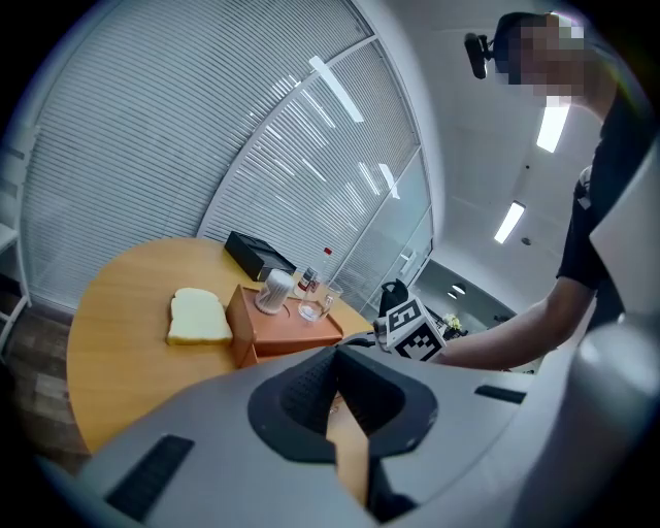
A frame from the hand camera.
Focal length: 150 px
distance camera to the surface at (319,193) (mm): 933
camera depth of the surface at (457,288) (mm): 3976
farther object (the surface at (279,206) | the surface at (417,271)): surface at (417,271)
